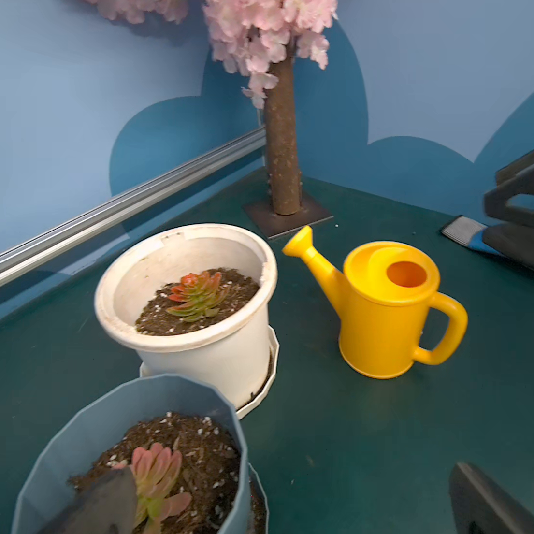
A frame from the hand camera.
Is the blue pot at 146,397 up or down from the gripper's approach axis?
down
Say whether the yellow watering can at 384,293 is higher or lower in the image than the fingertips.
higher
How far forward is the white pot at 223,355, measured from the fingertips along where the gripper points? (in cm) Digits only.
16.3
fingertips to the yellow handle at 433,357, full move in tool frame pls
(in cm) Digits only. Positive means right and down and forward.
(15.3, 14.1, 22.0)
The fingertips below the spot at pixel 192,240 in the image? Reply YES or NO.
YES
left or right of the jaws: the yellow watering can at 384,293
right
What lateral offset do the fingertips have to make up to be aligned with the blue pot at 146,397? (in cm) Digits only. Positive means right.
-11.4
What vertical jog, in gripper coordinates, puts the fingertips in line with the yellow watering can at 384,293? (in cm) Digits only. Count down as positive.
6.2
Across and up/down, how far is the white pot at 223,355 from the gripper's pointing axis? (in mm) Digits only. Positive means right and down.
(-61, 92)
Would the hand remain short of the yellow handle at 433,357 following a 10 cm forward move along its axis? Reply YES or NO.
YES
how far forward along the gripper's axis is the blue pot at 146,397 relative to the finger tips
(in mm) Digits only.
125
